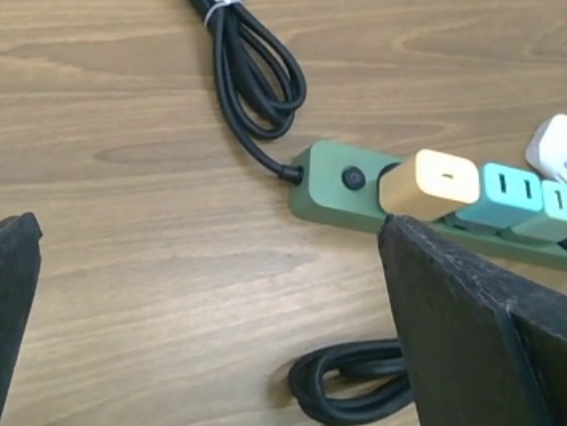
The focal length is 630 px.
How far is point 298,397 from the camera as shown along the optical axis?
0.352 metres

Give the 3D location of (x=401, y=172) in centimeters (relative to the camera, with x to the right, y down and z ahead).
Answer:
(6.9, -2.5, 37.7)

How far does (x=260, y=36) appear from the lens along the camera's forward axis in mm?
410

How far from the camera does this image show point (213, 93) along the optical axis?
0.412 meters

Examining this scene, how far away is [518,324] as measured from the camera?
87 mm

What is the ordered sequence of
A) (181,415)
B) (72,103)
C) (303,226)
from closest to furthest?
(181,415)
(72,103)
(303,226)

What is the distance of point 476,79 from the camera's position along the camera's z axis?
509mm

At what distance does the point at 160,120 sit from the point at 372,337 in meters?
0.190

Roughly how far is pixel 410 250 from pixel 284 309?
0.863 ft

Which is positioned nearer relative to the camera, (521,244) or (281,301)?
(281,301)

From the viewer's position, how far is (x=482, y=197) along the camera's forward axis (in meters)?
0.374

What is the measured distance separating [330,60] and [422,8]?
109 millimetres

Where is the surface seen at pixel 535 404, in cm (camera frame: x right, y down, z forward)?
(3.1, 2.3, 8.1)

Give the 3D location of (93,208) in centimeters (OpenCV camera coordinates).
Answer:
(-11.1, -0.2, 35.9)

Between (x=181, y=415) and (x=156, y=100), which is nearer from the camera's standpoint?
(x=181, y=415)

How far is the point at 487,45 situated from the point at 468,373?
475 millimetres

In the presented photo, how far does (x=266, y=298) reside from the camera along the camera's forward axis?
38.6 centimetres

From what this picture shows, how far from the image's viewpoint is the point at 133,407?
33.9 centimetres

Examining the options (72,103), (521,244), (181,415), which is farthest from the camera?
(521,244)

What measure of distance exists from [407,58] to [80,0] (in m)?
0.249

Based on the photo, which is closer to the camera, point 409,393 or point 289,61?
point 409,393

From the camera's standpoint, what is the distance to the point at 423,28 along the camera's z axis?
19.82 inches
